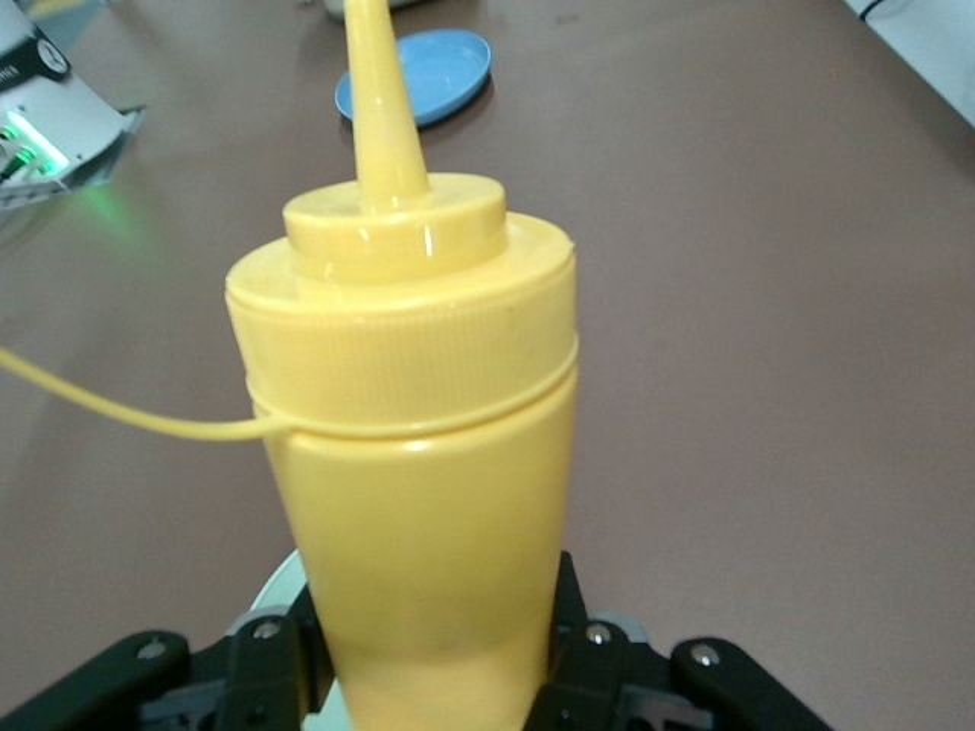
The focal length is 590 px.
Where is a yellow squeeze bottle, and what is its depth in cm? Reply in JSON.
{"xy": [404, 328], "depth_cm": 8.1}
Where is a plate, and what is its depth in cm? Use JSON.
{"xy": [445, 61], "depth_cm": 72.8}
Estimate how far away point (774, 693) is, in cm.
9.7
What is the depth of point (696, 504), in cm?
36.3
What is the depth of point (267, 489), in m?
0.440
